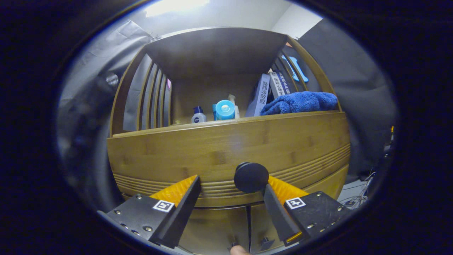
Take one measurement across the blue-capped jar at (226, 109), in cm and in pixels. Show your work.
Actual size: about 3.0 cm
Edges: (215, 109), (234, 109)
Size in pixels = 234 - 215 = 19 px
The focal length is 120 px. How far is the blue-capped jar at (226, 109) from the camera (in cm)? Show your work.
Distance = focal length * actual size / size in pixels = 120 * 3.0 / 19 = 18.9 cm
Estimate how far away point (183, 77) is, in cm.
51.7
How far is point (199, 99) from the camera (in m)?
0.54
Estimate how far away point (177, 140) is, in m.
0.15
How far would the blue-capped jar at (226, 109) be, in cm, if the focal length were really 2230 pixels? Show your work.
Distance = focal length * actual size / size in pixels = 2230 * 3.0 / 19 = 352.1 cm
